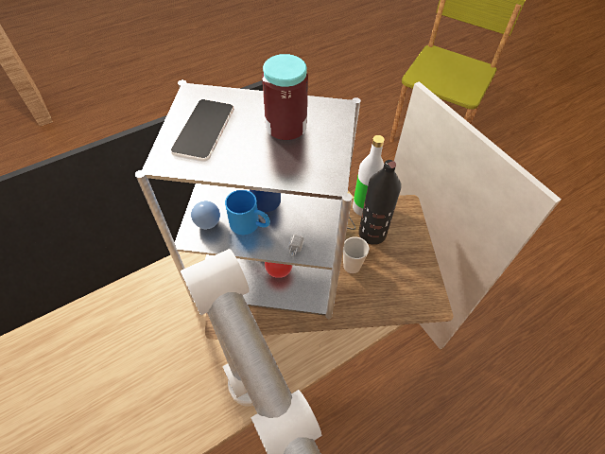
closer one? the jar @ [285, 96] / the ball @ [205, 215] jar
closer one? the mug @ [244, 219] / the phone @ [202, 130] phone
closer one? the spot at [432, 258] / the spot at [213, 357] spot at [213, 357]
closer one? the spot at [470, 445] / the spot at [248, 300] spot at [248, 300]
closer one? the spot at [316, 234] / the spot at [250, 261] spot at [316, 234]
Report the depth value at the spot at [29, 303]. I need it in metres. Digits only. 1.600
What distance is there between the ball @ [205, 215] and the mug @ [244, 219] in metres? Digits only. 0.089
